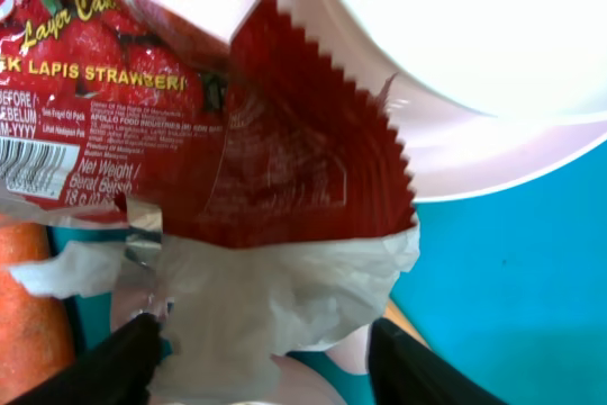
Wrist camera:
The gap from the gripper tips to the red shiny snack wrapper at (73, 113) is around 80 mm.
The arm brings its fingertips to the orange carrot by translating the gripper 77 mm left, 16 mm down and 15 mm forward.
